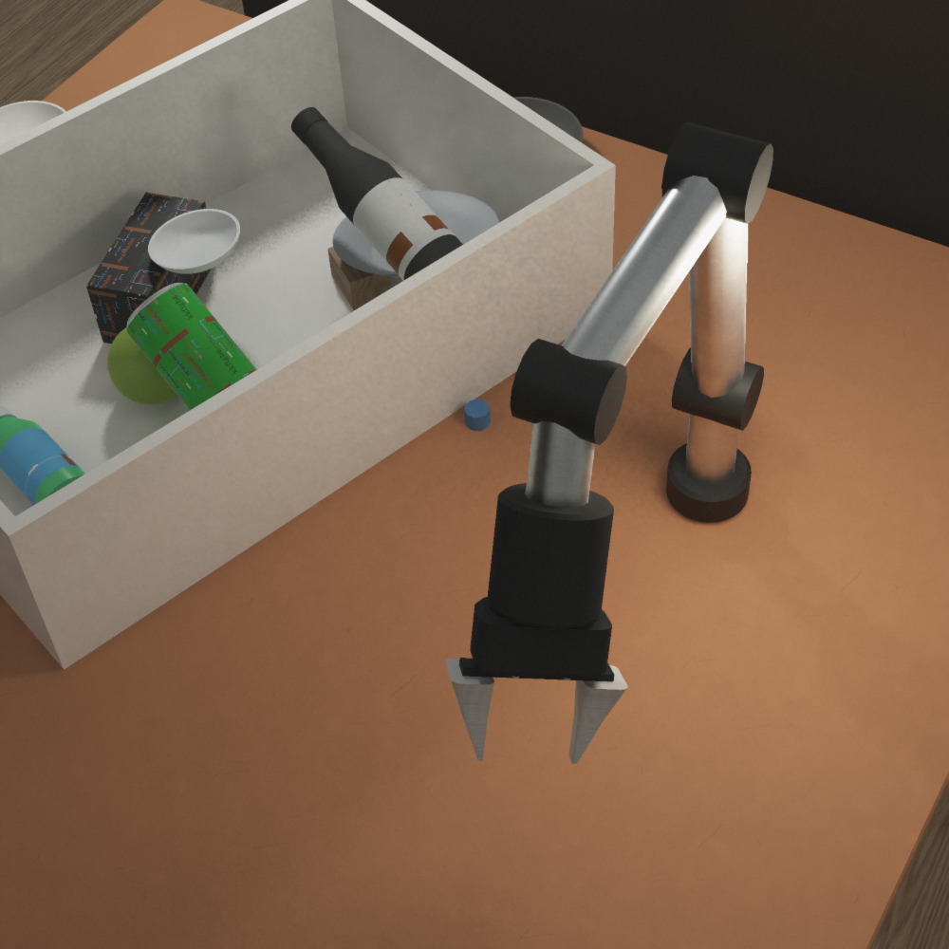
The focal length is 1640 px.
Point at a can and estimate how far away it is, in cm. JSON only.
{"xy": [187, 344], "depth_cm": 136.8}
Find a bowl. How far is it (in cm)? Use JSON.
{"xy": [195, 241], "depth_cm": 150.9}
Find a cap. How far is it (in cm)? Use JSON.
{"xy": [477, 415], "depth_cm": 143.5}
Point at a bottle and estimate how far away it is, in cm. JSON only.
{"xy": [33, 458], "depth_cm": 137.6}
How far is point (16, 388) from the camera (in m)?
1.499
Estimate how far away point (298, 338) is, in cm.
152.6
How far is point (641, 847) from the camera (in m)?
1.178
